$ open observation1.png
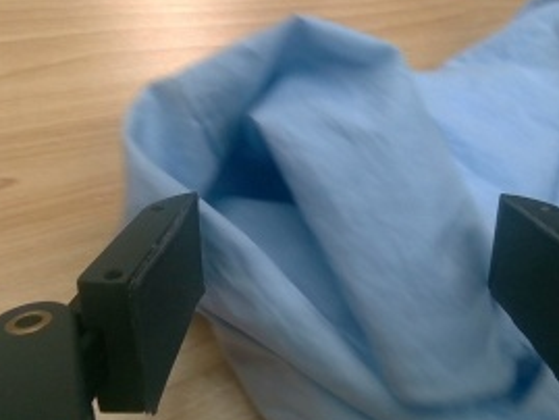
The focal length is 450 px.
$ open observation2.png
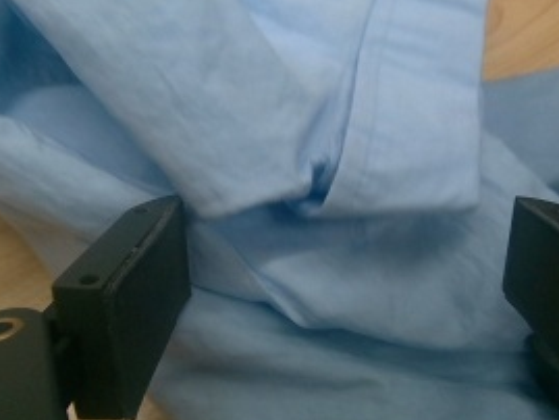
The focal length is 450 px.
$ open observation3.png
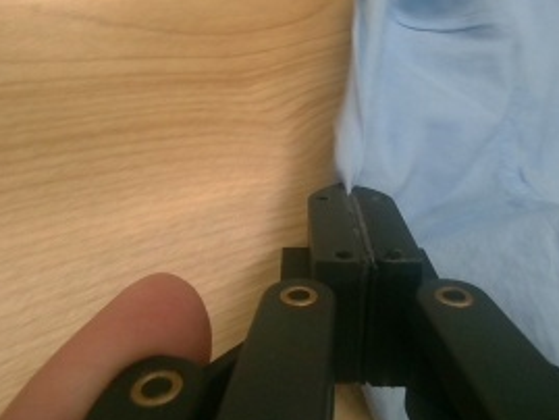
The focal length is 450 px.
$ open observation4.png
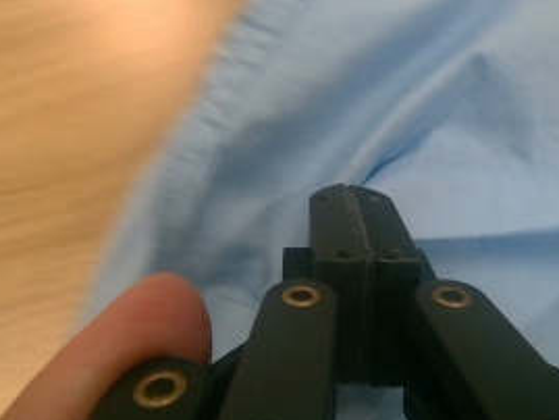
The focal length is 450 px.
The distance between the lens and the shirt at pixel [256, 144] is five inches.
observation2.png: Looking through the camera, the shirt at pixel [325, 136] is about four inches away.
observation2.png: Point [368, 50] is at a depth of five inches.
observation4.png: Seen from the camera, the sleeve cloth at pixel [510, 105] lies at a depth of six inches.
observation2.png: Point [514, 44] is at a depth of eight inches.
